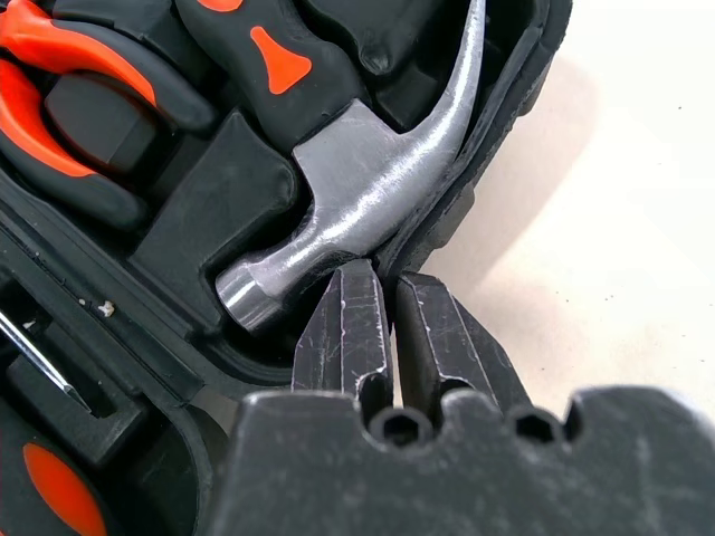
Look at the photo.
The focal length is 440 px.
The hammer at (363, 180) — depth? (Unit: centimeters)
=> Roughly 11.0 cm from the viewpoint.
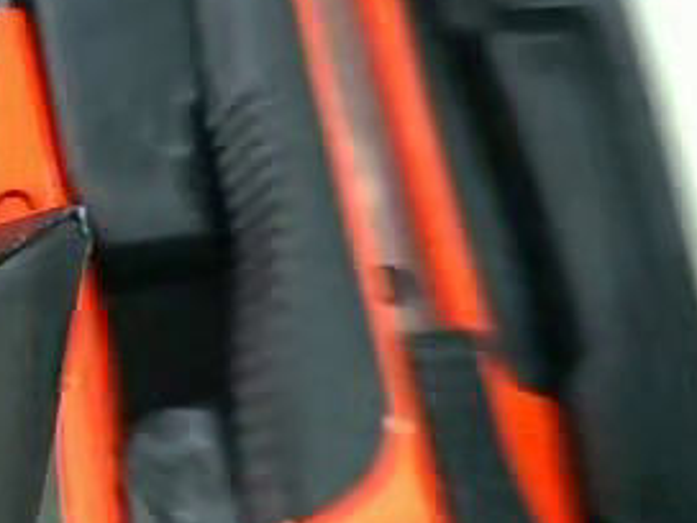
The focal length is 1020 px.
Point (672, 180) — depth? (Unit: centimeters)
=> Roughly 11.8 cm from the viewpoint.
